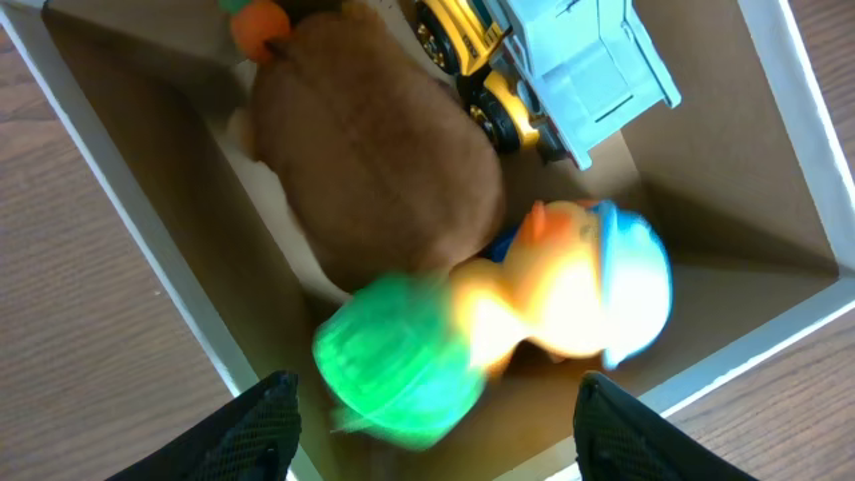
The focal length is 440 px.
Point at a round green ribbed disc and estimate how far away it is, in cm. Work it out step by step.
Pixel: (405, 382)
Opposite edges: (362, 292), (432, 442)
Size in the image = √((432 − 362)² + (442 − 292)²) = 166 px
Real size ≈ 5.3 cm
Distance = focal length × real size ÷ size in the image = 440 × 5.3 ÷ 166 = 14.0 cm
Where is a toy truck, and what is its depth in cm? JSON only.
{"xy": [556, 59], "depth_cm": 14.8}
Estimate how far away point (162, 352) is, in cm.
21.1
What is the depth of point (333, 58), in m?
0.13
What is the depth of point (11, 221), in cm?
19.7
